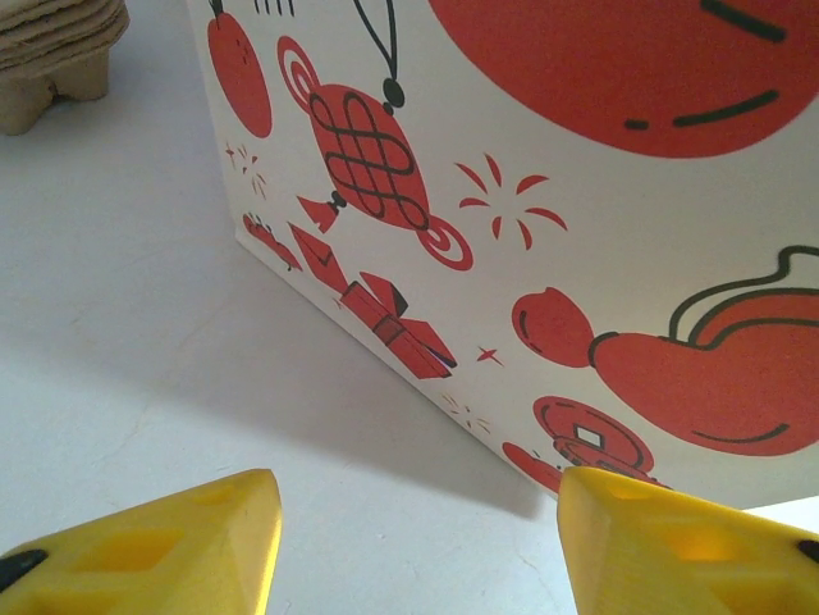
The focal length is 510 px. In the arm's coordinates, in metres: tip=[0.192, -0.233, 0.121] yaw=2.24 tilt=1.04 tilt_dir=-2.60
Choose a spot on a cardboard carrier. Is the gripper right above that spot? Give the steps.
Cardboard carrier: pixel (550, 204)
Spot straight below the gripper: (358, 562)
Offset right in the picture ≈ 0.022 m
Offset up in the picture ≈ 0.050 m
Picture right, in the arm's axes = (cos(yaw), sin(yaw)) = (cos(2.24), sin(2.24)) = (-0.620, 0.784)
Picture up, in the arm's axes = (-sin(yaw), cos(yaw)) = (-0.784, -0.620)
Move = offset right * picture right + offset up * picture up = 0.022 * (-0.620, 0.784) + 0.050 * (-0.784, -0.620) = (-0.053, -0.014) m
New position = tip + move = (0.192, -0.233) + (-0.053, -0.014) = (0.139, -0.247) m
Distance to move = sqrt((-0.053)^2 + (-0.014)^2) = 0.055 m
Lined up (within 0.02 m)? 0.055 >= 0.02, so no
